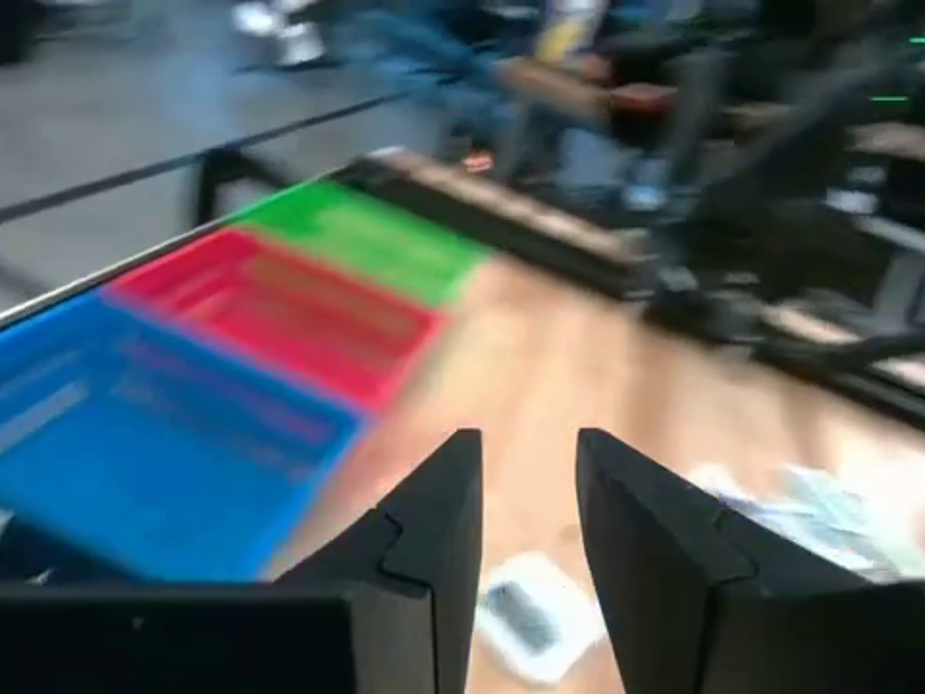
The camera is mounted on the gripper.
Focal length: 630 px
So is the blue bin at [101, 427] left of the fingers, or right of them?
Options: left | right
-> left
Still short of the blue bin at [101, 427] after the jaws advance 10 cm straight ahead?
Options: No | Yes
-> Yes
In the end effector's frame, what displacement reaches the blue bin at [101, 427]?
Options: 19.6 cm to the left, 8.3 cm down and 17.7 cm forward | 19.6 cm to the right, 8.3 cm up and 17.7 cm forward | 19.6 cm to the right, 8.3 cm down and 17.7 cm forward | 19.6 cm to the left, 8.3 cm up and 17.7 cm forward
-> 19.6 cm to the left, 8.3 cm down and 17.7 cm forward
